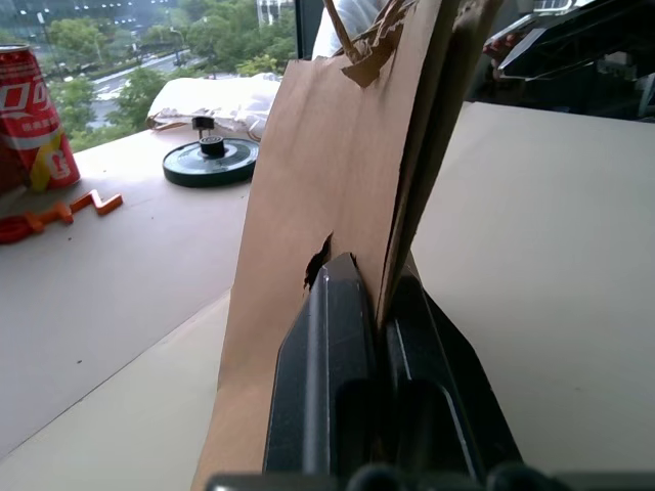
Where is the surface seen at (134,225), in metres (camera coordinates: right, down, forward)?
(-0.184, -0.024, 0.384)

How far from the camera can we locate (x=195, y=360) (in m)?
0.228

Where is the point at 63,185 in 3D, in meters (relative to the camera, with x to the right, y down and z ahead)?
(-0.298, -0.074, 0.452)

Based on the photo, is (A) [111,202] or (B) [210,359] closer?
(B) [210,359]

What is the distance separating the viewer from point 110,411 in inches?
7.93

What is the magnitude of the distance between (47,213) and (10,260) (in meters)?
0.067

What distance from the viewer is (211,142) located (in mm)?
470

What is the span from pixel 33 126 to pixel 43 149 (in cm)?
2.5

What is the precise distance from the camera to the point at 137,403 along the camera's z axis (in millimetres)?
204

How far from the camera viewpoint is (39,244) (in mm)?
366

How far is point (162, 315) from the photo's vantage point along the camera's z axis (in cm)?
26.4

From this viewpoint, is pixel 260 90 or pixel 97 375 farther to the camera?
pixel 260 90

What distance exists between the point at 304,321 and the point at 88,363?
0.716 feet

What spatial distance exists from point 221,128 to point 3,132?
25.3 cm

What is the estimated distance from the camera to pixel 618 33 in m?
0.193

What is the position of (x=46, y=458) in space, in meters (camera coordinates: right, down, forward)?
(-0.128, 0.096, 0.182)

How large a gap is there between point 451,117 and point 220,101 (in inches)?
23.51

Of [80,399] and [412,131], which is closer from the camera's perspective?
[412,131]

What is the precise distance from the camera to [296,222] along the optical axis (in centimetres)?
16.0

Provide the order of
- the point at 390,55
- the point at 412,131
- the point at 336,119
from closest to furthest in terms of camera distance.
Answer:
the point at 412,131 < the point at 390,55 < the point at 336,119

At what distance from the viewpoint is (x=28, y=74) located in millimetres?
395

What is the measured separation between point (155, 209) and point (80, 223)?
72 millimetres

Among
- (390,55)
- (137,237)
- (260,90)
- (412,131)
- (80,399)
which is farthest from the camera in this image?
(260,90)
